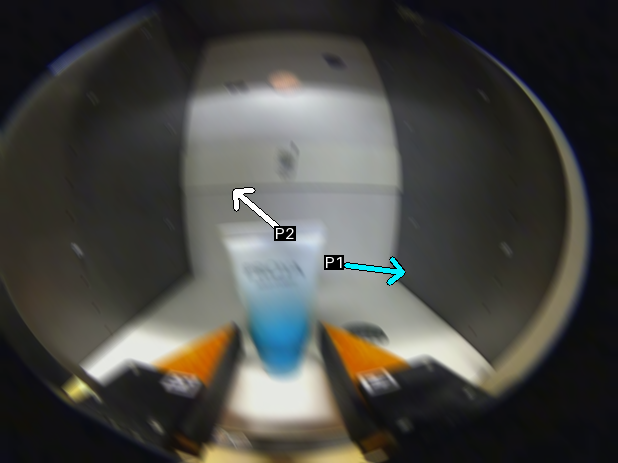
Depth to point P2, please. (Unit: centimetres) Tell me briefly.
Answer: The camera sees point P2 at a depth of 28.8 centimeters.
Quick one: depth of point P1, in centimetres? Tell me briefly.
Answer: Point P1 appears at a camera distance of 30.1 centimeters.
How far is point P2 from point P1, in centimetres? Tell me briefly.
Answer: Going straight from point P2 to point P1 covers 28.8 centimeters.
